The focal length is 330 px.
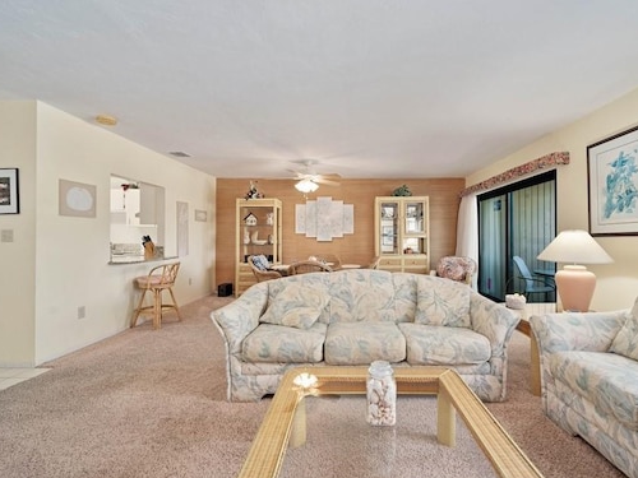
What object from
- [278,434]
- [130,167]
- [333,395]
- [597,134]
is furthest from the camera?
[130,167]

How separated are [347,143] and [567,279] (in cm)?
271

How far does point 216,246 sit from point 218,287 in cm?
86

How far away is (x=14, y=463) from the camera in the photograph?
6.00 feet

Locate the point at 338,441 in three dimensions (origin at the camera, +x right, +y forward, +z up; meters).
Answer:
(0.09, 1.38, -0.85)

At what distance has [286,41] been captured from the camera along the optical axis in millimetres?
1932

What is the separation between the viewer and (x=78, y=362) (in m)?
3.19

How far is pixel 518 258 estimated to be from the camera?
4508 mm

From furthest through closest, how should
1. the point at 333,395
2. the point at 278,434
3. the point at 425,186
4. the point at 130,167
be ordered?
the point at 425,186 → the point at 130,167 → the point at 333,395 → the point at 278,434

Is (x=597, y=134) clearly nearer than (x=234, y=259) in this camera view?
Yes

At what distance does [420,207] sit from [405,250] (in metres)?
0.89

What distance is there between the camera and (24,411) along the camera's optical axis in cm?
236

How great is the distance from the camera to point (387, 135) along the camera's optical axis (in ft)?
11.9

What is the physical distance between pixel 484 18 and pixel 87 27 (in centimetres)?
217

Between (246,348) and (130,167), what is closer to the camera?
(246,348)

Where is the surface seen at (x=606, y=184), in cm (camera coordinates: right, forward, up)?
(250, 258, 47)

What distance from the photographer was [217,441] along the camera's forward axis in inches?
74.1

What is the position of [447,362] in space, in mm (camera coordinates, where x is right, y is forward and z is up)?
(859, 2101, -820)

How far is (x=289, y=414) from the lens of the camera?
143cm

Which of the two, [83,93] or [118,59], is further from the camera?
[83,93]

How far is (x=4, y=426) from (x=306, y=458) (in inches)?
81.3

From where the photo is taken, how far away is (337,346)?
2.23 meters

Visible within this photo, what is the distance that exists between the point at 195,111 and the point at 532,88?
2.89m
